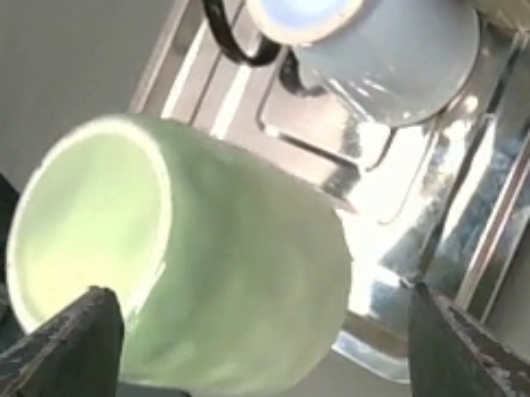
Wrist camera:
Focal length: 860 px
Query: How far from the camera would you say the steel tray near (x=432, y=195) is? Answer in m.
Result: about 0.420 m
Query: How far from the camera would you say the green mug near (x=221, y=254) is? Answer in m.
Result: about 0.252 m
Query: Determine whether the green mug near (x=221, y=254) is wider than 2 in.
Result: yes
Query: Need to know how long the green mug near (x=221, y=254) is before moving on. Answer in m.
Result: about 0.113 m
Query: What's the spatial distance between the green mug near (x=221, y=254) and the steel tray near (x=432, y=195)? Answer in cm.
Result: about 19.1 cm
